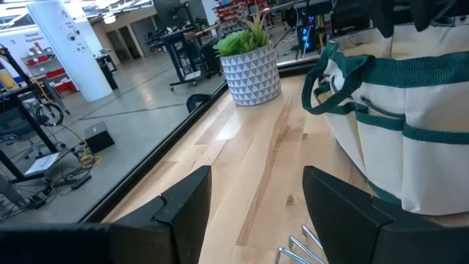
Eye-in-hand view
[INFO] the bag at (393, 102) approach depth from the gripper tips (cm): 7.9
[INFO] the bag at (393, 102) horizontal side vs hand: right
